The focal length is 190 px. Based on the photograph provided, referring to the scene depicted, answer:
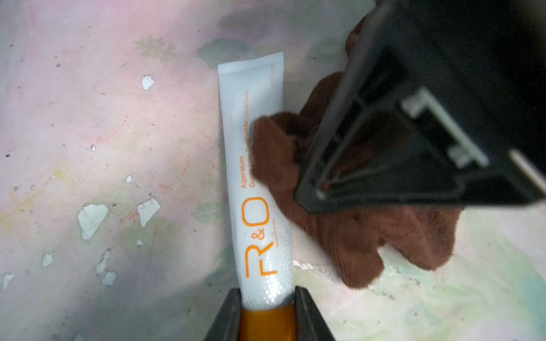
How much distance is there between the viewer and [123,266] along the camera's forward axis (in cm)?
11.2

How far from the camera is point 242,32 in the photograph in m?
0.155

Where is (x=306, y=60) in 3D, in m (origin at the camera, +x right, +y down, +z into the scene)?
(0.031, -0.087, 0.149)

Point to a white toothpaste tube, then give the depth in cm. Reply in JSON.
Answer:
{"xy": [238, 136], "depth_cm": 11.6}

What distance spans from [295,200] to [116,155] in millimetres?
123

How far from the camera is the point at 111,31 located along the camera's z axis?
0.155m

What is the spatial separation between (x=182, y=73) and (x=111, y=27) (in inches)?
2.99

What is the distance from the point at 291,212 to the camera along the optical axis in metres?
0.101

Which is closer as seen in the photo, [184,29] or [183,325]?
[183,325]

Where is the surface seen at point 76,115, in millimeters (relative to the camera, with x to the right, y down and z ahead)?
(-137, -44, 137)

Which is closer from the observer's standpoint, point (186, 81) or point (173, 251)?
point (173, 251)

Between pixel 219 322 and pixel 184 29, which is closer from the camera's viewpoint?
pixel 219 322

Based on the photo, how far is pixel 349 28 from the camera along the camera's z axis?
0.157 m

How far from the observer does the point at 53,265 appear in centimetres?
11.2

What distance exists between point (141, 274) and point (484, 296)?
200 mm

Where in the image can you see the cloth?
(354, 236)

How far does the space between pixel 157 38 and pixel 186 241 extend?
0.151 m

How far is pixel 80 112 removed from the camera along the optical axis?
0.450 feet

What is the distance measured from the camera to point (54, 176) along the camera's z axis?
0.412 ft
